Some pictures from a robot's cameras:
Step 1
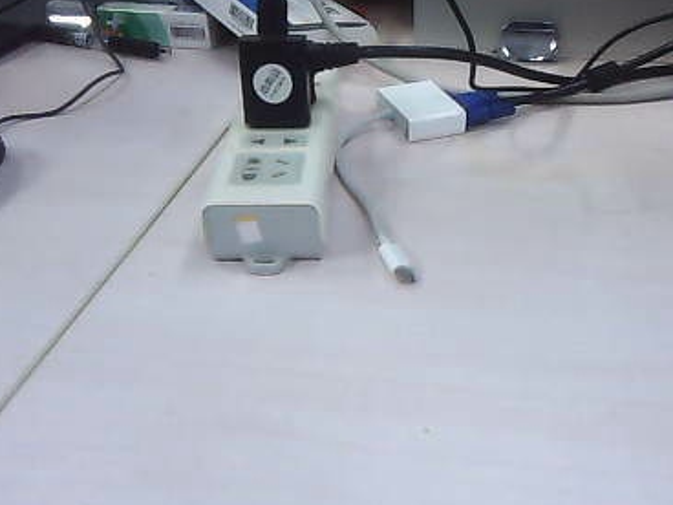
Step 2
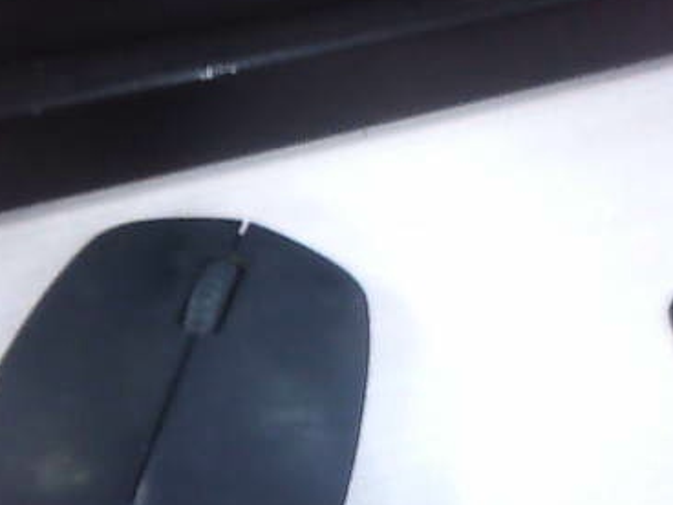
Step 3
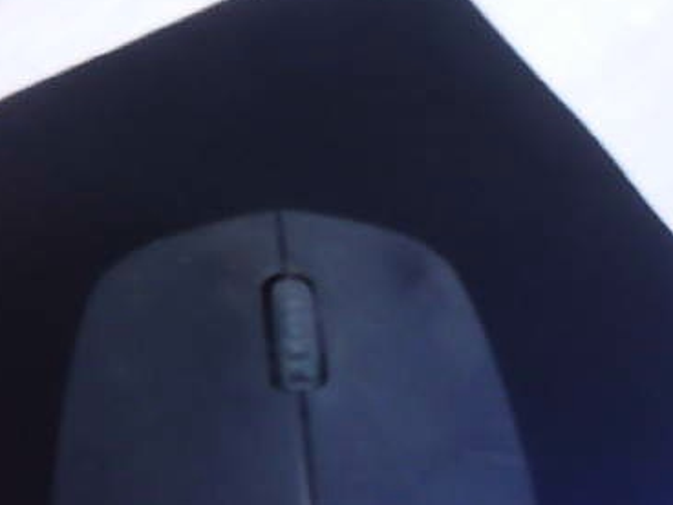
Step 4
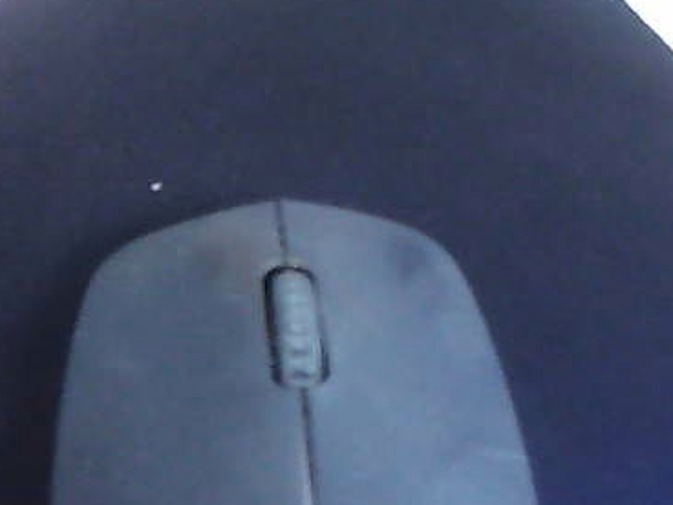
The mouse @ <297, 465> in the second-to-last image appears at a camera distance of 9.4 centimeters.
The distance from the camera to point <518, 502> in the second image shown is 15.7 centimeters.
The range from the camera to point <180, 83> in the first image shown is 36.0 centimeters.
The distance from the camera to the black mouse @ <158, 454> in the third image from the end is 12.3 centimeters.
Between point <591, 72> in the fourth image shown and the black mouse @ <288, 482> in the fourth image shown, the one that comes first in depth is the black mouse @ <288, 482> in the fourth image shown.
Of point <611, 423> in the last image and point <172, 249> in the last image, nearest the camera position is point <172, 249> in the last image.
